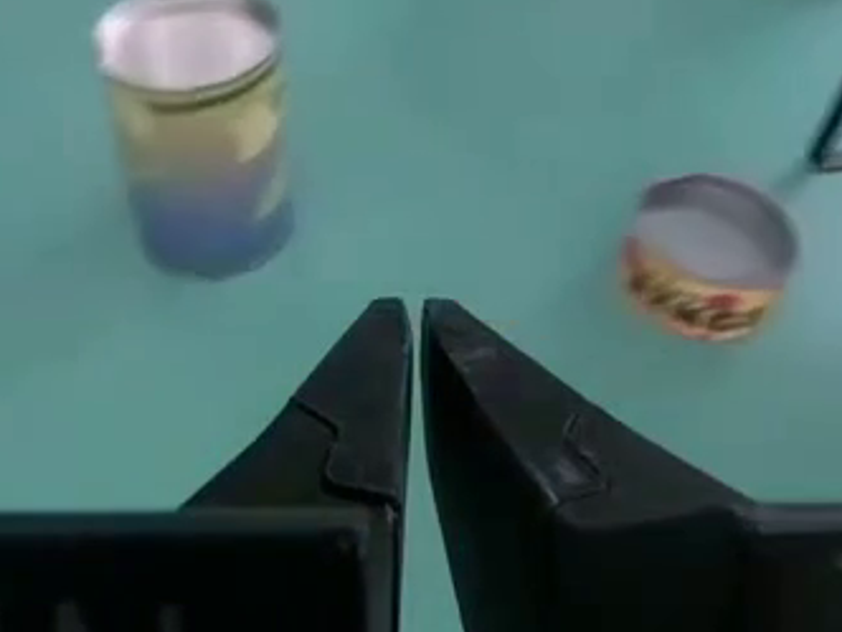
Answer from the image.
width across the short can ... 0.06 m.
